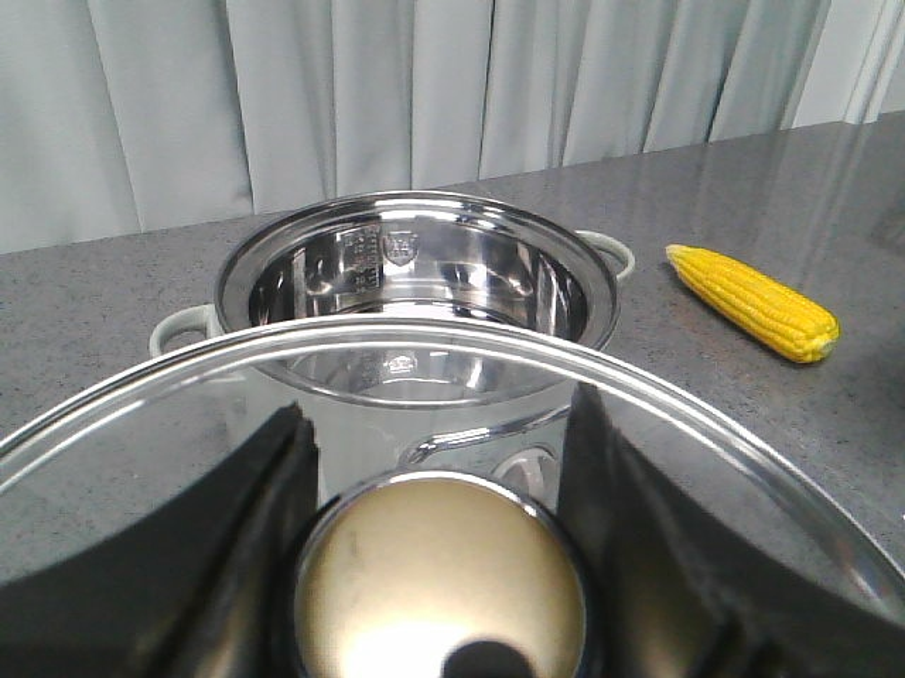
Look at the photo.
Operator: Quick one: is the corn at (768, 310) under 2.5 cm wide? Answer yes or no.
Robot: No
